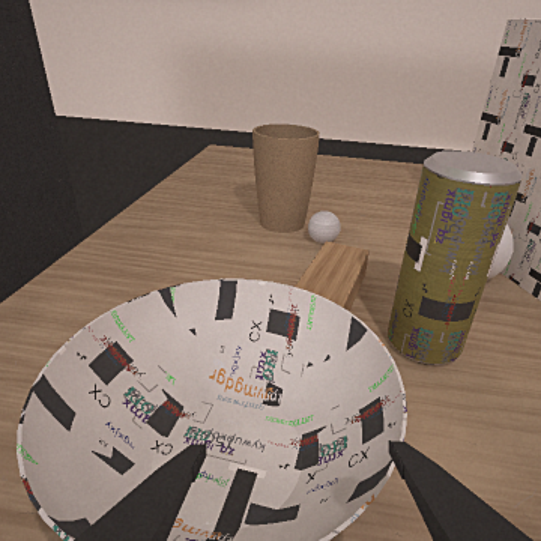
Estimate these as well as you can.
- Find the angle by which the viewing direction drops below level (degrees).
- 31 degrees
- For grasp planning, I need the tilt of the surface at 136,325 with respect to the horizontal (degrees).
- 63 degrees
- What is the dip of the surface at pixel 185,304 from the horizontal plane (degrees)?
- 64 degrees
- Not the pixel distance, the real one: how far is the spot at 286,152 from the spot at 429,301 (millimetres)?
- 213 millimetres
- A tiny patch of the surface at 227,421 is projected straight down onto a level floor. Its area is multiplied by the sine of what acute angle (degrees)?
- 90 degrees
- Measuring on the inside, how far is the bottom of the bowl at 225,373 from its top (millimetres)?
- 56 millimetres
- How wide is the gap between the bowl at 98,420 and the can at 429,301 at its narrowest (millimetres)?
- 56 millimetres
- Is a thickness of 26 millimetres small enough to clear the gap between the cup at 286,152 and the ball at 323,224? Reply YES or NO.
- NO
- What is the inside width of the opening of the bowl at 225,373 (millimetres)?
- 156 millimetres
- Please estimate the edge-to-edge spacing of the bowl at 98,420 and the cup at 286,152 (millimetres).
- 187 millimetres
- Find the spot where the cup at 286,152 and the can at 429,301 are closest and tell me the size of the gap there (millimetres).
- 166 millimetres
